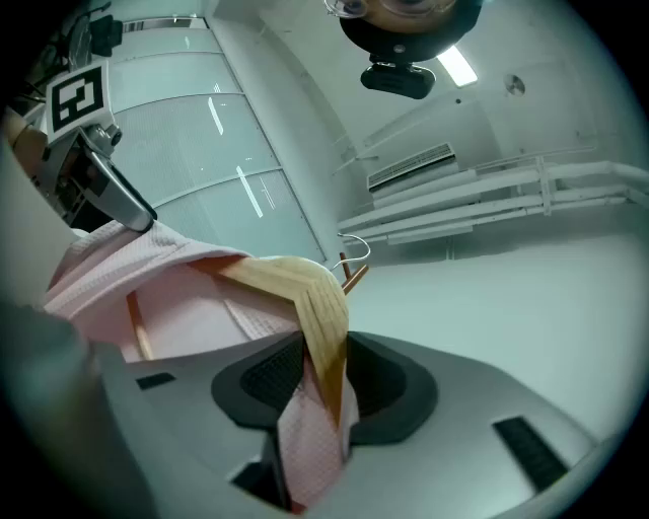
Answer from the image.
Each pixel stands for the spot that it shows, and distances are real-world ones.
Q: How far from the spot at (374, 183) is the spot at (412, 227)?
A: 49.6 centimeters
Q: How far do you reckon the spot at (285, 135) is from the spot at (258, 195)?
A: 63.5 centimeters
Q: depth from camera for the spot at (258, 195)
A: 103.6 centimeters
